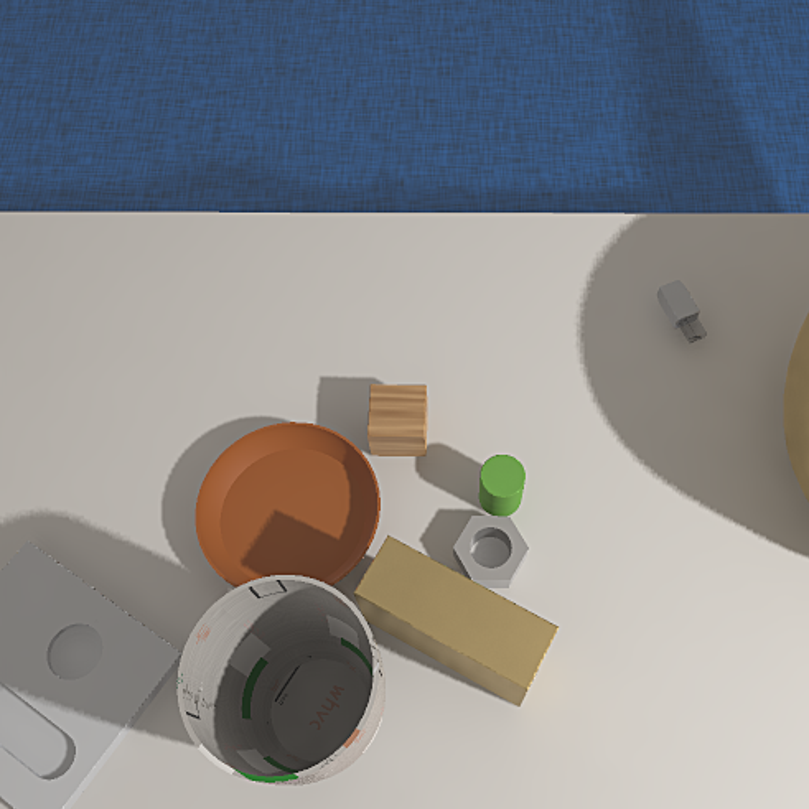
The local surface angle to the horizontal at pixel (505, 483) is 0°.
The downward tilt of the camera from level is 66°.
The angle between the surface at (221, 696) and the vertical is 4°.
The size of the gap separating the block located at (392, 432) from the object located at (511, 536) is 53 mm.
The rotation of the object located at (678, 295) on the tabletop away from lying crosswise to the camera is 68°.
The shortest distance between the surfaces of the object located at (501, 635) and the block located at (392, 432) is 72 mm.
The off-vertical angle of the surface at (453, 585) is 90°.
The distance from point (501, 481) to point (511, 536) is 34 mm.
